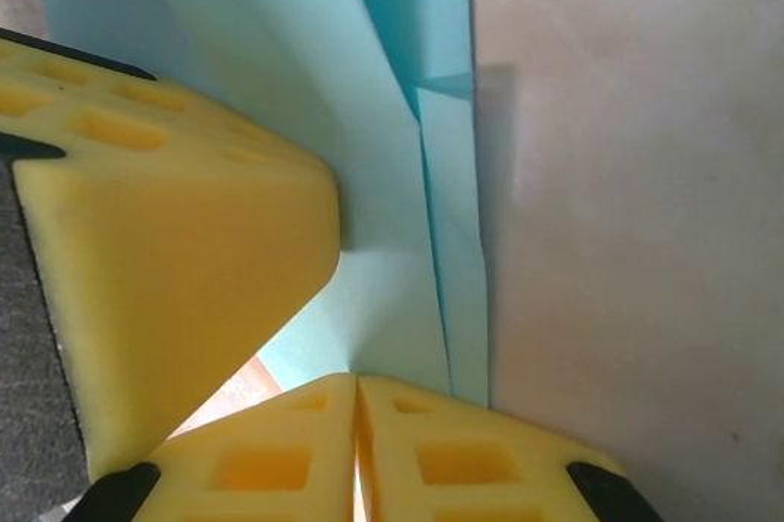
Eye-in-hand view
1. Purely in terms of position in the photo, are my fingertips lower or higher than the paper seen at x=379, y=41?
lower
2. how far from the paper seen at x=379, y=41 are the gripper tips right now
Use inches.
2.2
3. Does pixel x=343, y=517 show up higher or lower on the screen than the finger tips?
lower
